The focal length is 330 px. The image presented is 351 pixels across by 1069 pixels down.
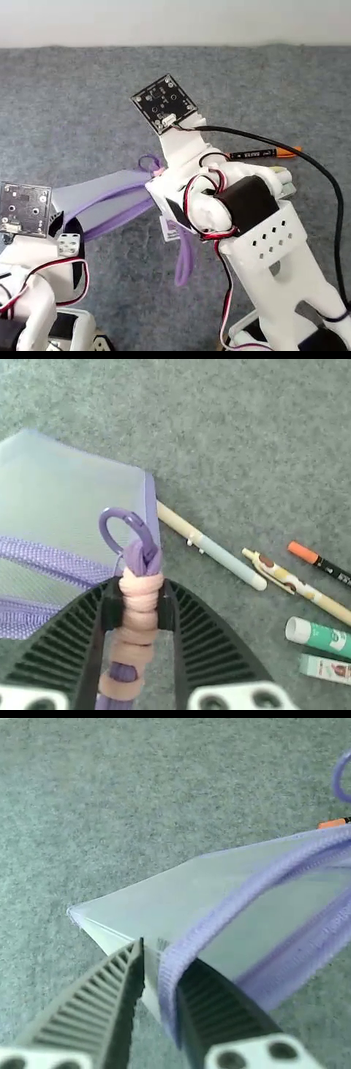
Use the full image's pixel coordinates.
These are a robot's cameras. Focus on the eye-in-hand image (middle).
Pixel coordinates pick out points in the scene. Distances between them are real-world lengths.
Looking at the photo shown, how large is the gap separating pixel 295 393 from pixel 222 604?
0.719ft

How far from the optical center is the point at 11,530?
0.915 feet

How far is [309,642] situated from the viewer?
0.290m

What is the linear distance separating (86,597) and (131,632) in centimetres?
2.4

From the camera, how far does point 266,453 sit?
12.89 inches

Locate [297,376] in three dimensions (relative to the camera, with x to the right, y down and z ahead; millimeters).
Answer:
(121, -158, 343)

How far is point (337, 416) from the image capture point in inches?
13.36

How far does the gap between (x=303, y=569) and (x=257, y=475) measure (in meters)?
0.096

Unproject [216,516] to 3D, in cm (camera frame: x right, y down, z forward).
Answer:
(3.8, -1.7, 31.4)

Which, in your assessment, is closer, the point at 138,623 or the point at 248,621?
the point at 138,623

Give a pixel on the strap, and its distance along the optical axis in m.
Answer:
(137, 574), 0.128 m

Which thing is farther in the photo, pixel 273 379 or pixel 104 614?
pixel 273 379

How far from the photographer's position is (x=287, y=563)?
311 mm

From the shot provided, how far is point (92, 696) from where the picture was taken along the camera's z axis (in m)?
0.089

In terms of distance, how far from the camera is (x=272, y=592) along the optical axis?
305 mm

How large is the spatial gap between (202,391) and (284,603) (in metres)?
0.217

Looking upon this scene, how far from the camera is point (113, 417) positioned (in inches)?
12.68
